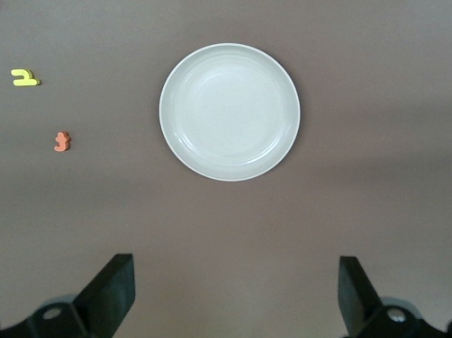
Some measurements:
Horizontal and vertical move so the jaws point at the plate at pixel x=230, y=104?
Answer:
left 32 mm; up 66 mm
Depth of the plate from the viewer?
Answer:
approx. 507 mm
